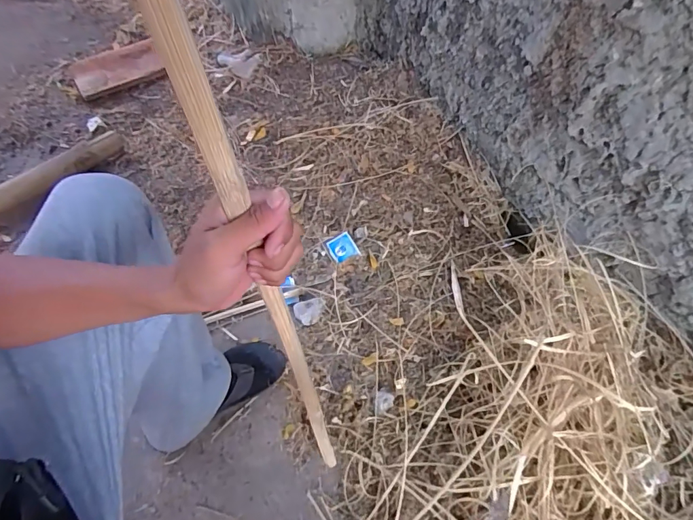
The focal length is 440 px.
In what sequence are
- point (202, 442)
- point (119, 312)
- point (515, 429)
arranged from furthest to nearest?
point (202, 442), point (515, 429), point (119, 312)

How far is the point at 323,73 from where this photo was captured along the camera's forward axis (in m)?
1.206

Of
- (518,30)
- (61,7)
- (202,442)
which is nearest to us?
(202,442)

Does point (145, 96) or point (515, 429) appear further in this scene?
point (145, 96)

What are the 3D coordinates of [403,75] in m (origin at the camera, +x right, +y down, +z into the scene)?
(0.152, -0.489, 1.149)

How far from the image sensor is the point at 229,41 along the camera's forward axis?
1379 mm

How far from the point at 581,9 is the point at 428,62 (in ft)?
1.427

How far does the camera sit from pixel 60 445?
401mm

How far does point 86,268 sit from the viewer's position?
36.8 centimetres

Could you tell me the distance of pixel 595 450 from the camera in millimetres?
640

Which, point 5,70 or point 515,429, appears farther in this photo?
point 5,70

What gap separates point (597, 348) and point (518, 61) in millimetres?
575

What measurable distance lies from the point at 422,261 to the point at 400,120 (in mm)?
407

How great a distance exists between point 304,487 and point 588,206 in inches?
29.36

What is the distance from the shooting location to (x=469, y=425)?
754 millimetres

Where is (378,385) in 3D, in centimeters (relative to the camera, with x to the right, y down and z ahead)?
(5.9, 23.4, 82.9)

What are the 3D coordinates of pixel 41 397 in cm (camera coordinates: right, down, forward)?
(-28.4, 12.8, 40.9)

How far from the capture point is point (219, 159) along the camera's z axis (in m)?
0.266

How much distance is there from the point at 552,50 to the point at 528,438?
680 millimetres

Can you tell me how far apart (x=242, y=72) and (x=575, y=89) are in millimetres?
879

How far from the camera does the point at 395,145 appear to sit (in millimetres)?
1102

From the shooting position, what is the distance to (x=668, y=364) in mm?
790
